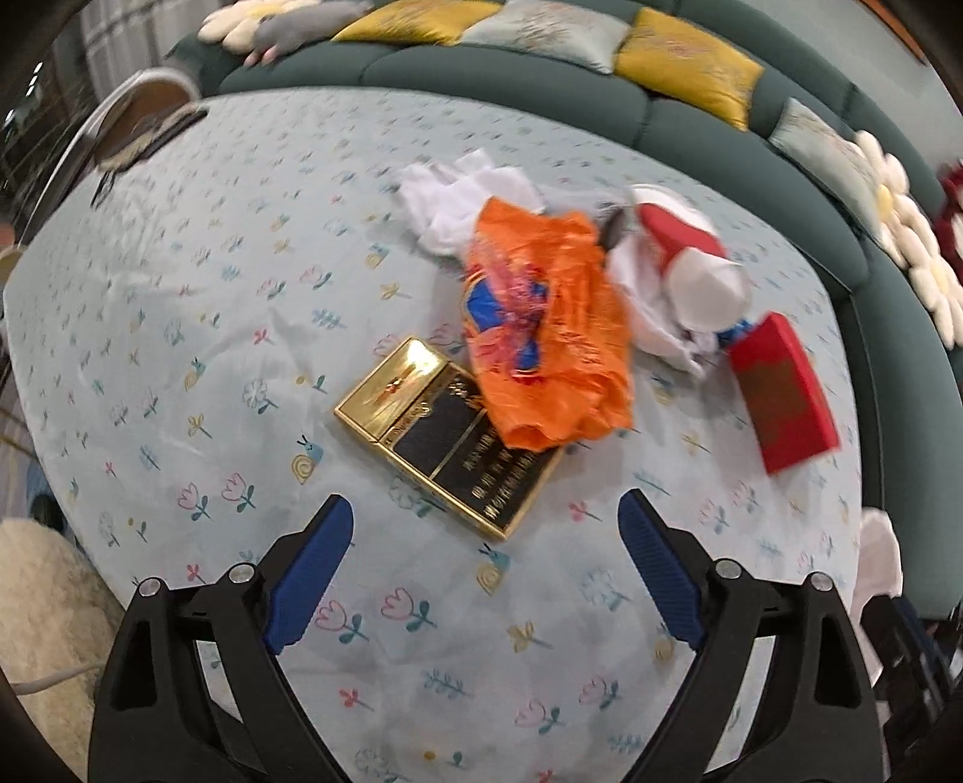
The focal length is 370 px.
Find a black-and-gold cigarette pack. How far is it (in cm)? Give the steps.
Location: (419, 409)
Opposite edges: (373, 370), (530, 502)
Size in the image = √((530 - 373)² + (502 - 370)²) = 205 px
True size ≈ 9.2 cm
Depth = focal length × true size / size in the image = 370 × 9.2 / 205 = 16.6 cm
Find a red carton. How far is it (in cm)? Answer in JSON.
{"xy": [780, 387], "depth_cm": 16.6}
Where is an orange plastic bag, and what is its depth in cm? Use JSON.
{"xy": [546, 324], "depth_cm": 17.7}
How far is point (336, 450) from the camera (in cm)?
16.2
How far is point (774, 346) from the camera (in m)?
0.17
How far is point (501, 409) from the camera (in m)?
0.14
